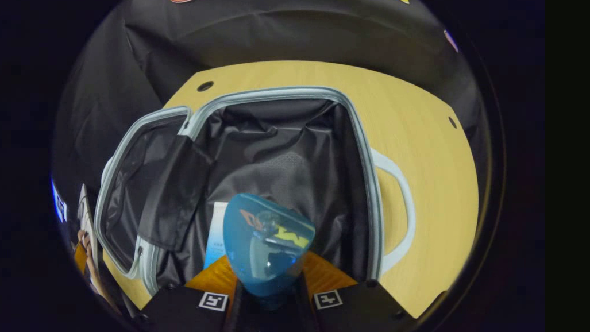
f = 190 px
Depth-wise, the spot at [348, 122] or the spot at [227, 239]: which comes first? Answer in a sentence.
The spot at [227, 239] is nearer the lens.

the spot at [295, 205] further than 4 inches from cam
yes

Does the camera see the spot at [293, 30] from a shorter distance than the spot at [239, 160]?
no

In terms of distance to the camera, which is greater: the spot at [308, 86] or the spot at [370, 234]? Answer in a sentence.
The spot at [308, 86] is more distant.

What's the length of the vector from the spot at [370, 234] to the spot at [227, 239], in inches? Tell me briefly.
Roughly 4.7 inches.

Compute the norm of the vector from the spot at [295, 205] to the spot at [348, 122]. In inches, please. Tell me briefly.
Around 5.3 inches, point to point.

